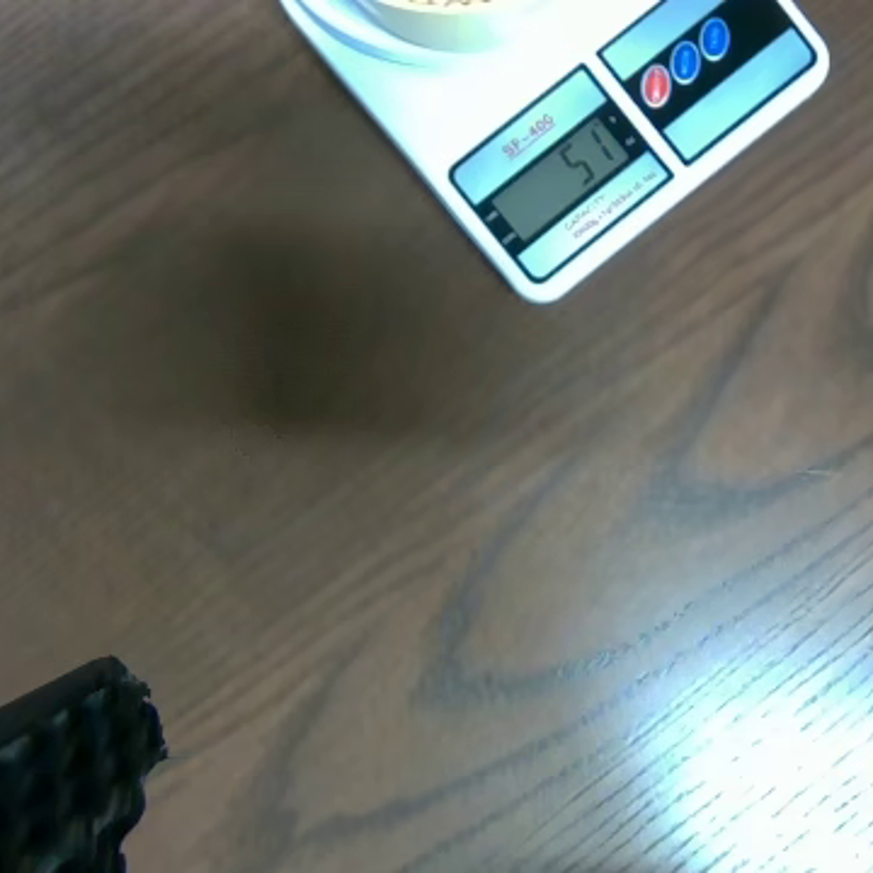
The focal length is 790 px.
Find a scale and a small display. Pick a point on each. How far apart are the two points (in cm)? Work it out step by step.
Scale: pixel (563, 107), depth ~ 29.7 cm
Small display: pixel (585, 158), depth ~ 29.7 cm
Offset in the image plane ~ 2.1 cm
Depth offset = 29.7 - 29.7 = 0.0 cm
Total distance = sqrt(offset in the image plane**2 + depth offset**2) = sqrt(2.1**2 + 0.0**2) = 2.1 cm
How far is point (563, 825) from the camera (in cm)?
29.4
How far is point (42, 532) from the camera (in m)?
0.313
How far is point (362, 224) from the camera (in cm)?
31.8
